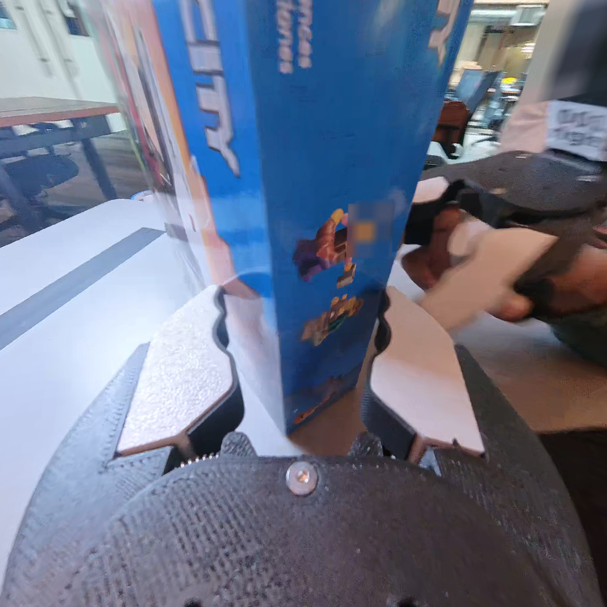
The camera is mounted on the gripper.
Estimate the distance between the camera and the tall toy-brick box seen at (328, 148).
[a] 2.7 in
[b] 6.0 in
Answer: a
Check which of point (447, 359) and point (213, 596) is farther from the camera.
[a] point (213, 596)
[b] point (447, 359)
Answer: b
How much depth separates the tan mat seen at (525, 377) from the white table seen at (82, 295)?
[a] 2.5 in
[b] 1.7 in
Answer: a
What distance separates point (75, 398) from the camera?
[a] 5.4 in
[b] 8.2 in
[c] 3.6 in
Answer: b
